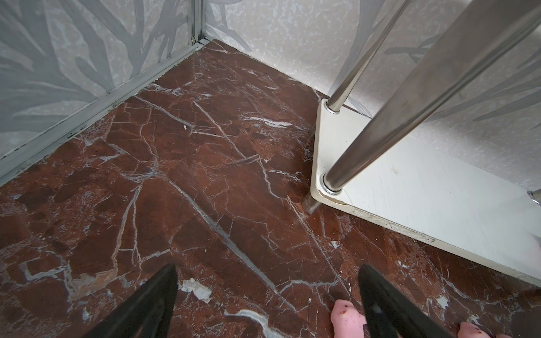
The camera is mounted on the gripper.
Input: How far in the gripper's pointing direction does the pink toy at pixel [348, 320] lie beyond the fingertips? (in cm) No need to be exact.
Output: 5
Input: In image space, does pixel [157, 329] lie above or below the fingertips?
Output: below
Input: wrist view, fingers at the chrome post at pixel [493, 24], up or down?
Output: up
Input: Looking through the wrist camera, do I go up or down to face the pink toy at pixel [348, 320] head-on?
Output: down
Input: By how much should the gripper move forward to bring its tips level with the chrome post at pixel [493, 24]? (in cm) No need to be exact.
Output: 6
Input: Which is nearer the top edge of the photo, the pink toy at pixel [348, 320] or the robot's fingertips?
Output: the robot's fingertips
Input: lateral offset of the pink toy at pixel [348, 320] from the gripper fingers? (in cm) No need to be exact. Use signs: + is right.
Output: +8
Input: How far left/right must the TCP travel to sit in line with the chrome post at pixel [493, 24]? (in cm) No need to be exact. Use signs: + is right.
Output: +12
